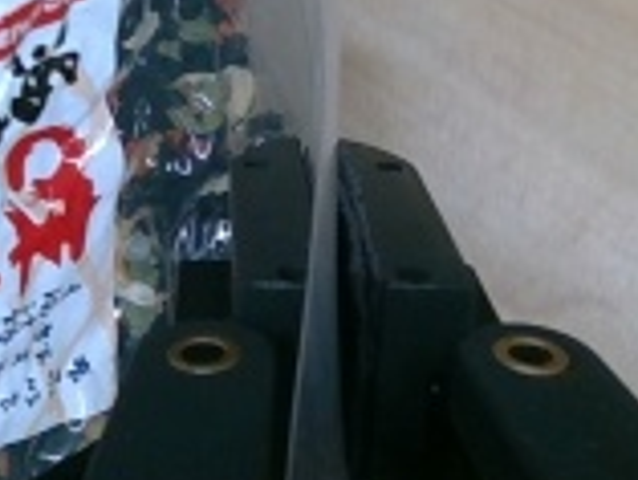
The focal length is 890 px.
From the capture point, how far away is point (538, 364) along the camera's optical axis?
7.7cm

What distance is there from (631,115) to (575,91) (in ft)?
0.045

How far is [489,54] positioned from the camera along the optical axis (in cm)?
21.6

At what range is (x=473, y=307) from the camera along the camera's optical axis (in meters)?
0.081

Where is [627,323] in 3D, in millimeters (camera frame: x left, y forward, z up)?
(-62, 188, -17)

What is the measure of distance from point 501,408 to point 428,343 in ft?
0.043

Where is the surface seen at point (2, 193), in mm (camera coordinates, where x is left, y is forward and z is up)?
(63, 170, 9)

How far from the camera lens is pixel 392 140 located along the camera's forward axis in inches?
8.35

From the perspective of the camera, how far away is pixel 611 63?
210 millimetres

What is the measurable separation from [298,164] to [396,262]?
0.088 ft

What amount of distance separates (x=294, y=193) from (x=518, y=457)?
0.042 meters

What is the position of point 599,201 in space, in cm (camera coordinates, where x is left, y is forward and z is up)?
(-6.0, 19.8, 0.9)

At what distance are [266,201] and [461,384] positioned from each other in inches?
1.23

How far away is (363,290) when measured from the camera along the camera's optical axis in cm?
8.5

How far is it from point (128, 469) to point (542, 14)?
186mm

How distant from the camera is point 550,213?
199 mm

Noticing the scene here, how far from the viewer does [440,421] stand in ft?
0.267

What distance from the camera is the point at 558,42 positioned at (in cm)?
21.5
